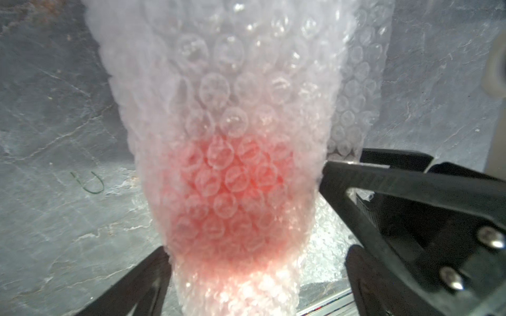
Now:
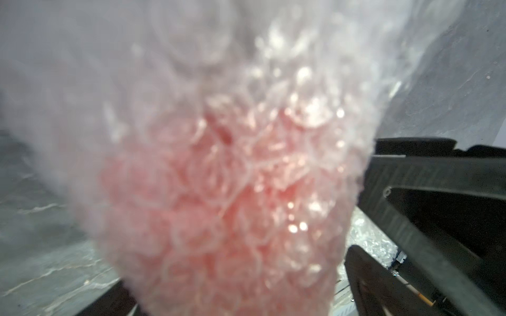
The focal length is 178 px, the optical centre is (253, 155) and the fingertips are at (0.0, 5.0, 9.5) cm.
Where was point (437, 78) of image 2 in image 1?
[420, 136]
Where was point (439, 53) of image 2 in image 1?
[418, 118]
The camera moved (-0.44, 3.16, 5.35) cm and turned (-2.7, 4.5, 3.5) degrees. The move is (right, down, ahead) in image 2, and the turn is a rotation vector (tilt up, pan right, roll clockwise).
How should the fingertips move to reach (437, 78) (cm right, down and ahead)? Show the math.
Same point in image 1: (420, 136)
Lens distortion: small
Without the rotation = (420, 136) rotated by (2.7, -4.5, -3.5) degrees = (395, 120)
Shift in x = 395 - 437 = -42 px
Pixels from centre = 395 - 253 = 142 px
Depth = (focal length * move right - pixels from centre * move ahead) / shift = (178 * (-0.44) - 142 * 5.35) / (-42) = (-78.32 - 759.7) / (-42) = -838.02 / (-42) = 20.0 cm
Right of the camera ~ 20.8 cm
Down from the camera ~ -8.2 cm
Offset = (right, down, depth) - fingertips = (20.8, -8.2, 20.0) - (0.0, 5.0, 9.5) = (20.8, -13.2, 10.5) cm
Between the fingers? no
